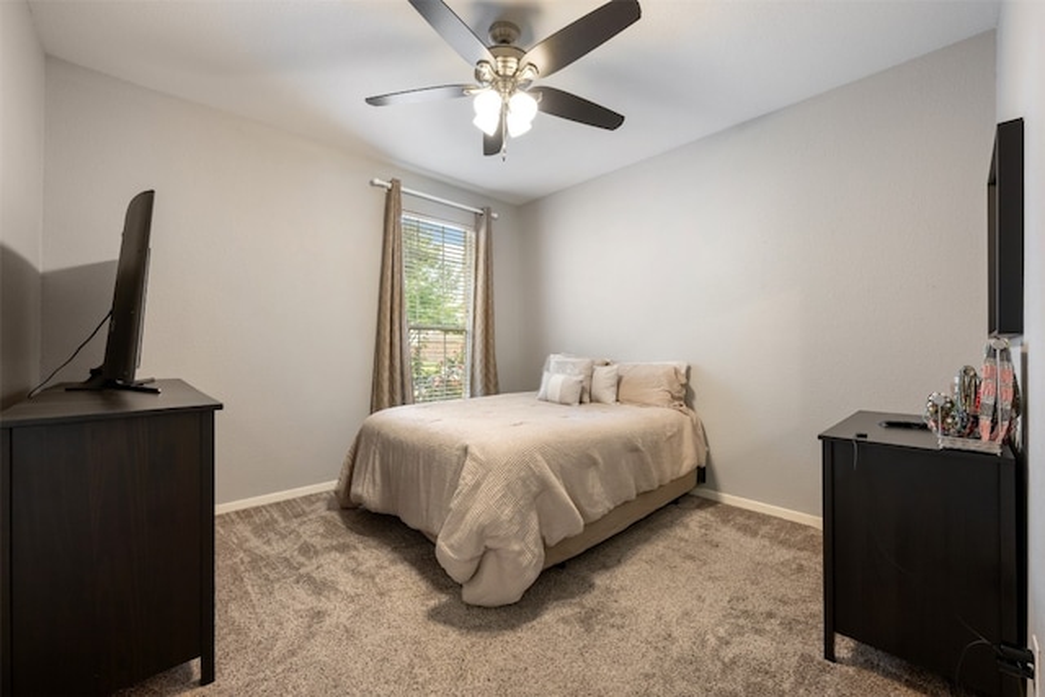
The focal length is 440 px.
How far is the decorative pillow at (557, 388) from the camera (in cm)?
315.9
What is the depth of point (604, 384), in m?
3.252
